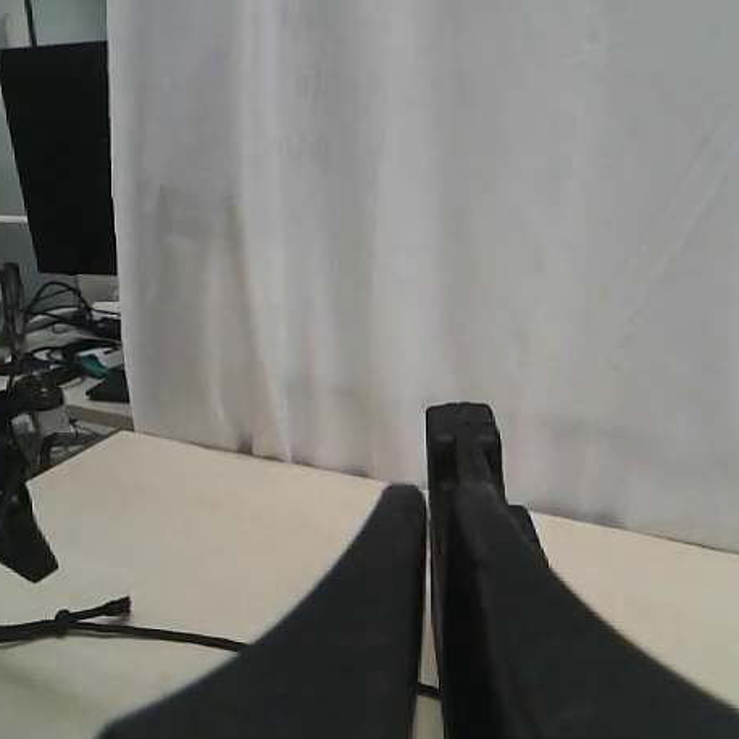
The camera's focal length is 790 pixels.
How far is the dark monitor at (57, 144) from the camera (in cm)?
129.7
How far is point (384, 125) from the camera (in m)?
0.852
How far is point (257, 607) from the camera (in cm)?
77.1
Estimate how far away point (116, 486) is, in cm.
100.4
